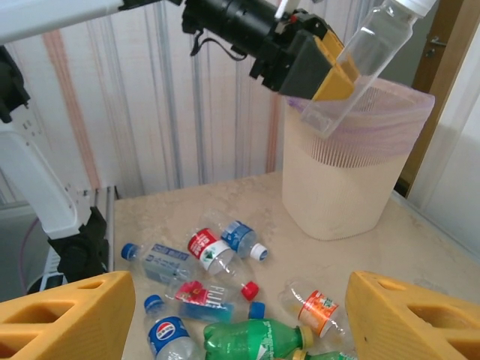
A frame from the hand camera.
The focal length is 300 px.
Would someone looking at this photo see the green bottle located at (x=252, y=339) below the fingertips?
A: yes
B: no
A
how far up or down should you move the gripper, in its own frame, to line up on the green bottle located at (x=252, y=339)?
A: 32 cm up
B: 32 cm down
B
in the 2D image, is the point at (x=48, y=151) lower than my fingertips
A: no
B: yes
A
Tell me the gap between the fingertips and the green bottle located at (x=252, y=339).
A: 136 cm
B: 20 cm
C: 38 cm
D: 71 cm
C
